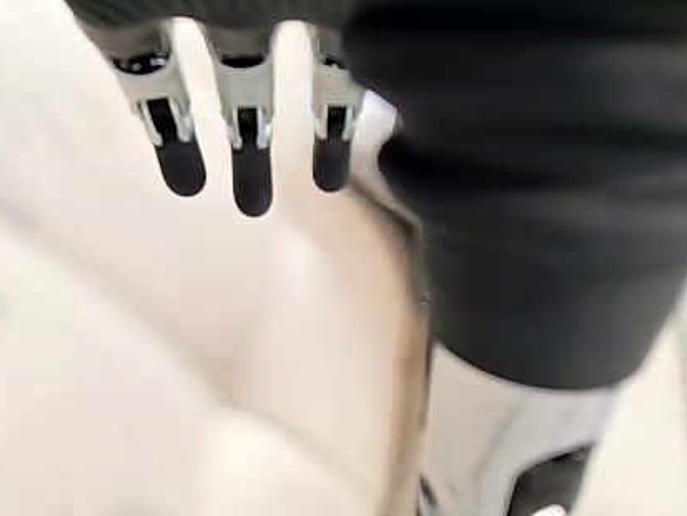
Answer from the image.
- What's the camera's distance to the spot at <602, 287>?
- around 6.3 centimeters
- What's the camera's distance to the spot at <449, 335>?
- around 8.2 centimeters
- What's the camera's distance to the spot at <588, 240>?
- around 6.1 centimeters
